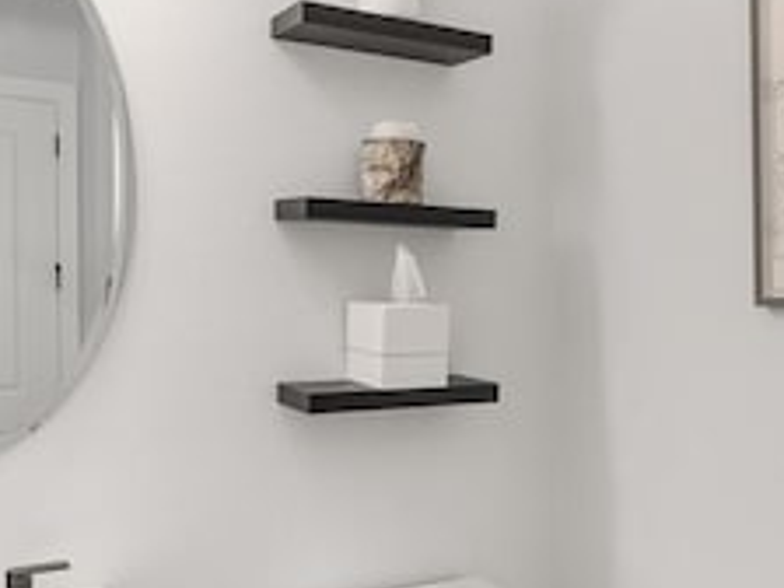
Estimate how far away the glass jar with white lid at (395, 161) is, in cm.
171.3
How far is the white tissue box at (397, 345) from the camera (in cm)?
168.3
